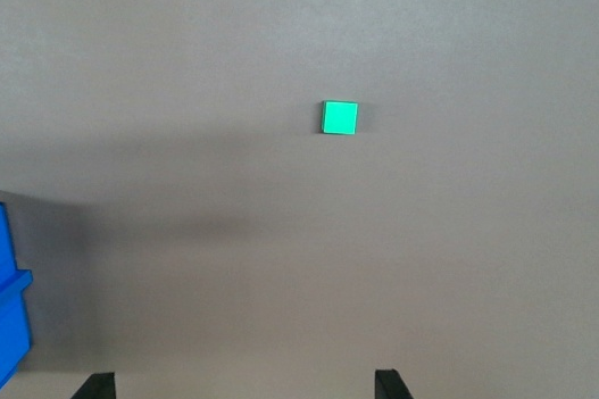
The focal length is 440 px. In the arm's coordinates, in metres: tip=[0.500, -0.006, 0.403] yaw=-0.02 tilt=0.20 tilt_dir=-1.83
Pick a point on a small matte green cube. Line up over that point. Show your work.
Small matte green cube: at (339, 114)
Going straight down, the gripper lands at: (279, 167)
Offset right in the picture: about 0.070 m
Offset up in the picture: about 0.066 m
Picture right, in the arm's axes = (cos(yaw), sin(yaw)) = (cos(-0.02), sin(-0.02)) = (1.000, -0.020)
Picture up, in the arm's axes = (-sin(yaw), cos(yaw)) = (0.020, 1.000)
Move = offset right * picture right + offset up * picture up = 0.070 * (1.000, -0.020) + 0.066 * (0.020, 1.000) = (0.071, 0.065) m
New position = tip + move = (0.500, -0.006) + (0.071, 0.065) = (0.571, 0.059) m
Distance to move = sqrt(0.071^2 + 0.065^2) = 0.096 m
Lined up to begin with (within 0.02 m)? 0.096 >= 0.02, so no
